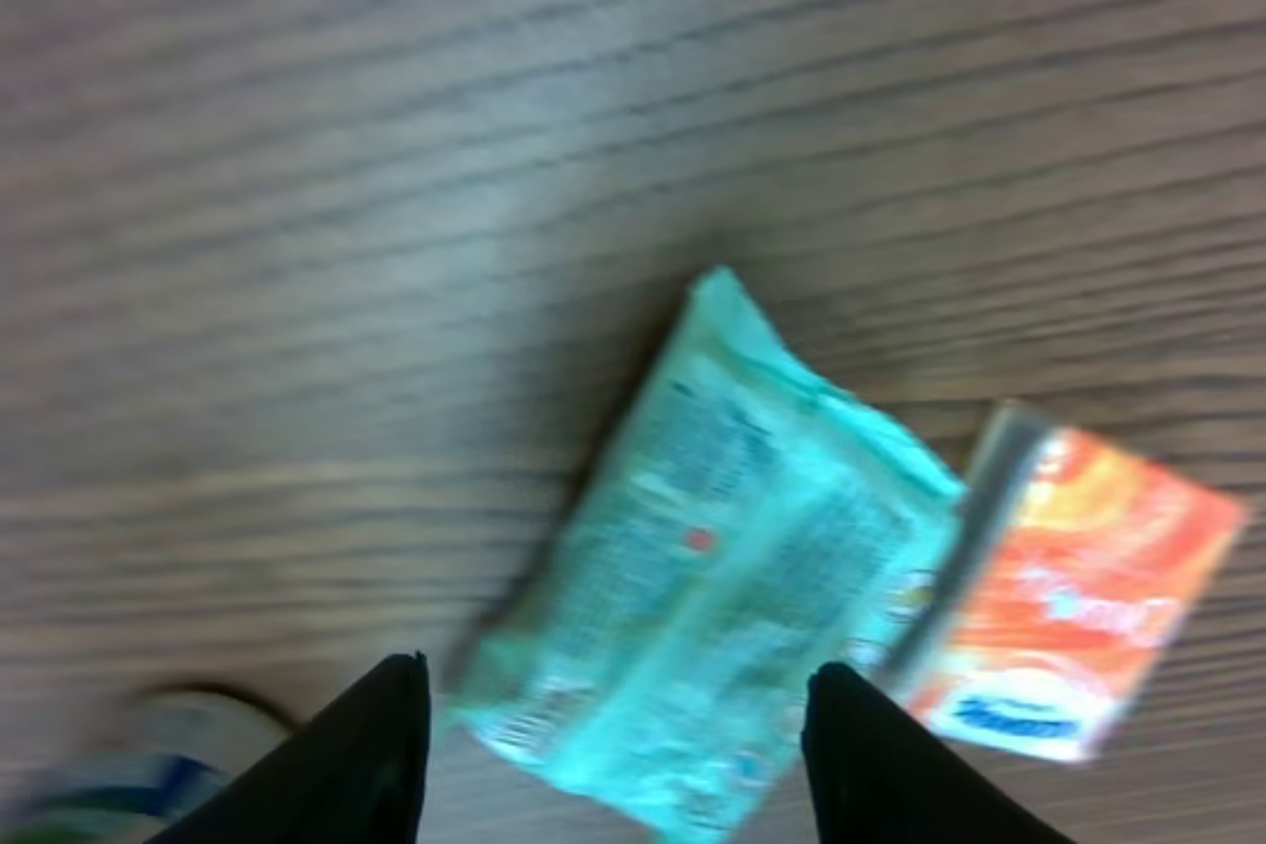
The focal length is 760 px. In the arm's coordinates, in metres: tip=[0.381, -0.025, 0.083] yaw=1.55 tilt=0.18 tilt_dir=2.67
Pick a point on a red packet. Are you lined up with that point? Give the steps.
Red packet: pixel (1112, 538)
Going straight down, the gripper lands at: (599, 498)
Gap right in the picture ~ 0.108 m
Gap up in the picture ~ -0.007 m
Picture right, in the arm's axes = (cos(yaw), sin(yaw)) = (cos(1.55), sin(1.55)) = (0.021, 1.000)
Picture up, in the arm's axes = (-sin(yaw), cos(yaw)) = (-1.000, 0.021)
Move = gap right * picture right + gap up * picture up = 0.108 * (0.021, 1.000) + (-0.007) * (-1.000, 0.021) = (0.009, 0.108) m
New position = tip + move = (0.381, -0.025) + (0.009, 0.108) = (0.390, 0.083) m
Distance to move = sqrt(0.009**2 + 0.108**2) = 0.108 m
Lined up (within 0.02 m)? 0.108 >= 0.02, so no
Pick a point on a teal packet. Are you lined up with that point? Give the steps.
Teal packet: pixel (758, 538)
Going straight down, the gripper lands at: (599, 498)
Gap right in the picture ~ 0.032 m
Gap up in the picture ~ -0.006 m
Picture right, in the arm's axes = (cos(yaw), sin(yaw)) = (cos(1.55), sin(1.55)) = (0.021, 1.000)
Picture up, in the arm's axes = (-sin(yaw), cos(yaw)) = (-1.000, 0.021)
Move = gap right * picture right + gap up * picture up = 0.032 * (0.021, 1.000) + (-0.006) * (-1.000, 0.021) = (0.007, 0.032) m
New position = tip + move = (0.381, -0.025) + (0.007, 0.032) = (0.388, 0.007) m
Distance to move = sqrt(0.007**2 + 0.032**2) = 0.033 m
Lined up (within 0.02 m)? 0.033 >= 0.02, so no
